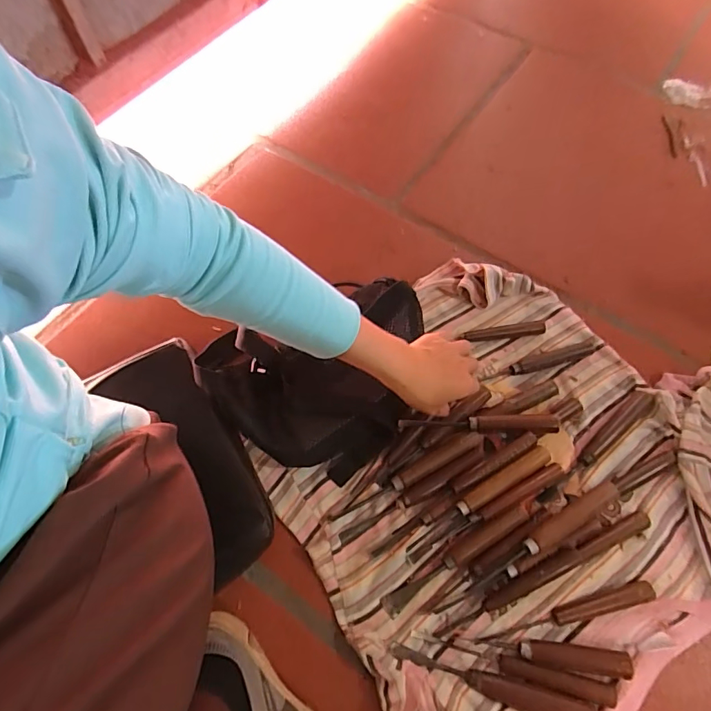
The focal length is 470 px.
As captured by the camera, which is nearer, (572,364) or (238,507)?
(238,507)

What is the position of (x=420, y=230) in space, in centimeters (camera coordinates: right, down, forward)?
(10.1, -19.3, 71.8)

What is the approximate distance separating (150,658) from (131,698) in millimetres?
21

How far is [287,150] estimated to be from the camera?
2.634 feet

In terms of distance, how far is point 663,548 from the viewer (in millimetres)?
516

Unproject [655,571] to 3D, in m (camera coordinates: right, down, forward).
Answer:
(0.324, 0.233, 0.504)

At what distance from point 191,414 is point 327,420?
142mm

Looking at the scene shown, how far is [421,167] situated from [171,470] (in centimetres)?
66.0

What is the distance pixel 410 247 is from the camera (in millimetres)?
719

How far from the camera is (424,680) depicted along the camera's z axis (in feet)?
1.45

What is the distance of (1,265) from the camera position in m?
0.14

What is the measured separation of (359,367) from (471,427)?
20.2 cm

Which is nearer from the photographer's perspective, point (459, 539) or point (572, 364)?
point (459, 539)

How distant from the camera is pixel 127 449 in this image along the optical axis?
304 mm

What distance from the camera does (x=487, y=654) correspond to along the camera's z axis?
0.46 m

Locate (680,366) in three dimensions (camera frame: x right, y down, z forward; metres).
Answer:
(0.440, 0.015, 0.632)

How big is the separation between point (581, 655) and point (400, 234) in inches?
22.68

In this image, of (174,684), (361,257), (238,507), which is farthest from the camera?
(361,257)

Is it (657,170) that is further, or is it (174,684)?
(657,170)

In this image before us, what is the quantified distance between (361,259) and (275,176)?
20.9 cm

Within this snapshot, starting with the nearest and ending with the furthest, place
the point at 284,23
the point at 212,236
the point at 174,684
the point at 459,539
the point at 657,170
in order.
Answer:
the point at 174,684 < the point at 212,236 < the point at 459,539 < the point at 657,170 < the point at 284,23

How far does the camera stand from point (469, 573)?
19.12 inches

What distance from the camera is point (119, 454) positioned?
11.72 inches
